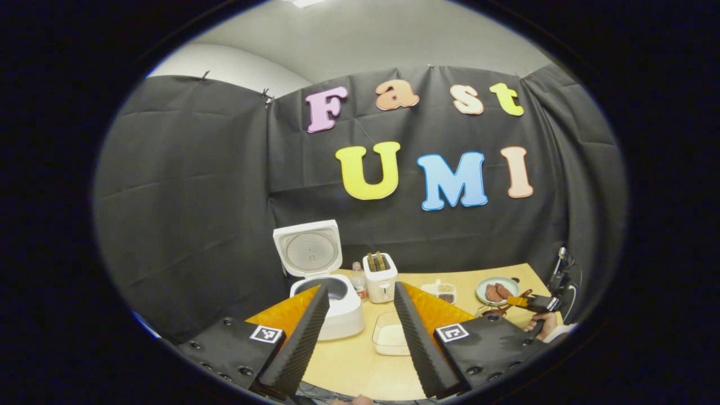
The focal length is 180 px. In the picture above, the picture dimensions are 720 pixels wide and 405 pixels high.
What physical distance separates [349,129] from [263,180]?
723 millimetres

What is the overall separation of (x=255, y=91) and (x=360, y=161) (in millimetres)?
1167

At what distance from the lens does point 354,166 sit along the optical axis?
101.1 centimetres

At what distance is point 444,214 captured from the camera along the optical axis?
2.980 ft

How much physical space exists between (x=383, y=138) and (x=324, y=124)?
414mm

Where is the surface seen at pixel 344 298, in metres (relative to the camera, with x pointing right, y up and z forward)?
(-0.058, -0.382, 0.563)

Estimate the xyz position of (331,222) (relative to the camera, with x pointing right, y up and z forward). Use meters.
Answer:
(-0.119, -0.083, 0.723)

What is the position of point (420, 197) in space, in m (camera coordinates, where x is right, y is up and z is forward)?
(0.324, 0.046, 0.936)

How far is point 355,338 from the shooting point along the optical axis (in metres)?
0.498

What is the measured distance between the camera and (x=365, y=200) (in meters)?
1.024

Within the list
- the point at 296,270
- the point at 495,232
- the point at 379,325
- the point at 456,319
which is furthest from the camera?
the point at 495,232

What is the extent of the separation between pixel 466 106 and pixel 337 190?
38.83 inches

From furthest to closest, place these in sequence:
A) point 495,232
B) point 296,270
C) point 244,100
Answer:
point 244,100, point 495,232, point 296,270

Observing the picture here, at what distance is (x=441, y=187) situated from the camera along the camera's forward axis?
89.7 cm

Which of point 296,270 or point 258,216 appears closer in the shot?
point 296,270

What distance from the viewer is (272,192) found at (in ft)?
3.904

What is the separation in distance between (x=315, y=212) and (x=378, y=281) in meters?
0.643

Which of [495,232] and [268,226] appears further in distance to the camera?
[268,226]

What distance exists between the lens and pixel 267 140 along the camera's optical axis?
1.187 meters

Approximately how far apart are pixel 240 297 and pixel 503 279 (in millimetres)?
1480

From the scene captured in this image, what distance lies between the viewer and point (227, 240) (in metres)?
0.808

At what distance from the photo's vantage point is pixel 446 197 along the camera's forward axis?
0.894 m

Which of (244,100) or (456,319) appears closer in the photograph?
(456,319)
